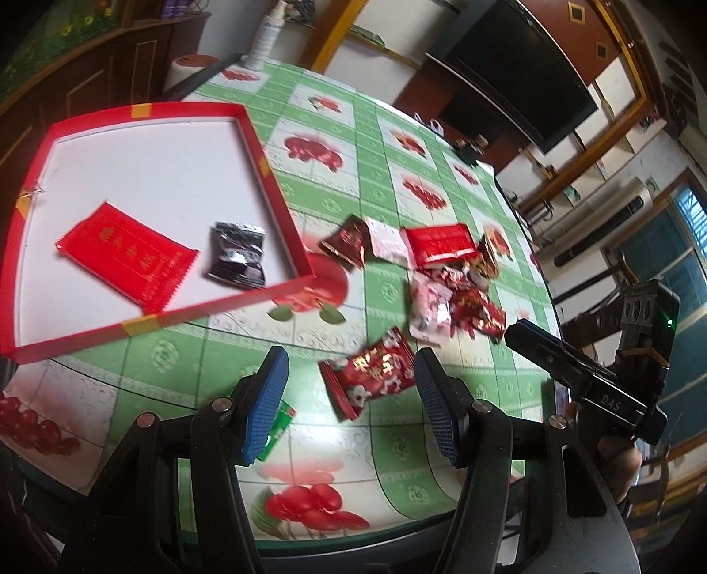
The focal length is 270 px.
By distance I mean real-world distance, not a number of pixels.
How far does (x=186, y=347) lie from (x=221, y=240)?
0.08 m

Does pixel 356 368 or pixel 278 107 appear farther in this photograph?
pixel 278 107

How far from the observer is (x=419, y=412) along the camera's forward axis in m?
0.23

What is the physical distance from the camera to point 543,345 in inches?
5.61

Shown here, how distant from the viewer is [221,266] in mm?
183

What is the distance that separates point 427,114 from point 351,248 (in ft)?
5.47

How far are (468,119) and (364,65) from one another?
775 mm

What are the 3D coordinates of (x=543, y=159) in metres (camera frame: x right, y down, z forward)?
(1.622, -1.088, 1.673)

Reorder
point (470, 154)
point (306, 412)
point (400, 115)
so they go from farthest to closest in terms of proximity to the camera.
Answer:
point (470, 154), point (400, 115), point (306, 412)

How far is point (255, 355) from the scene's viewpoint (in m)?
0.19

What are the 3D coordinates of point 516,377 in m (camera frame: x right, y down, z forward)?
(0.240, 0.128, 0.325)

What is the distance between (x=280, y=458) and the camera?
0.509ft

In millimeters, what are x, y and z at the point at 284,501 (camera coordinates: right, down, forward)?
(-41, 132, 127)

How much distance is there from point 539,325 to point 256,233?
50.6 centimetres

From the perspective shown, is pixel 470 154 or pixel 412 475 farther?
pixel 470 154

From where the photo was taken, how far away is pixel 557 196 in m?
1.88

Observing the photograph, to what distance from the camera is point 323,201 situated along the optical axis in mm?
299

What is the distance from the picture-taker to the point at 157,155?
0.671 ft

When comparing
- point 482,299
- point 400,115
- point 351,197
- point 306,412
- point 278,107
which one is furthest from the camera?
point 400,115

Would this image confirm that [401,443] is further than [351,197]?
No

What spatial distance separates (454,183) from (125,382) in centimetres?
61.2

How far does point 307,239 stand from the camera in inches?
10.30

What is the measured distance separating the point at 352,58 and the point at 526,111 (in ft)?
3.80
